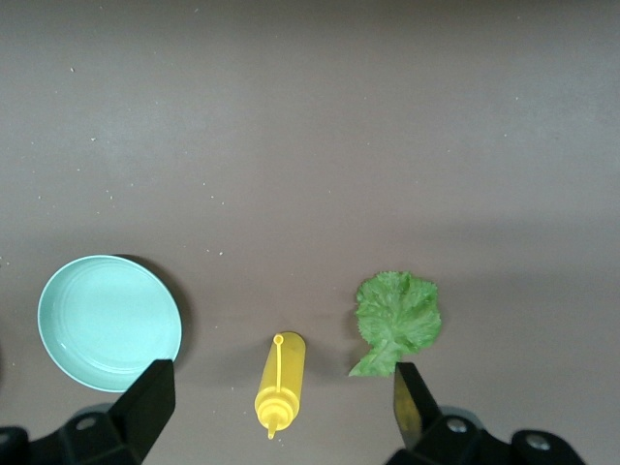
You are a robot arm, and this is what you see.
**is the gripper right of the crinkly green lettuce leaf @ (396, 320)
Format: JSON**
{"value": false}

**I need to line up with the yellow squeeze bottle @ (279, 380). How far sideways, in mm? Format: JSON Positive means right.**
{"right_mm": -22}

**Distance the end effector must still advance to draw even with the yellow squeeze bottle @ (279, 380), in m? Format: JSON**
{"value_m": 0.219}

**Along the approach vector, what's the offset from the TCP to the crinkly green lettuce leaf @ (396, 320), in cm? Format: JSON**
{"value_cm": 33.1}

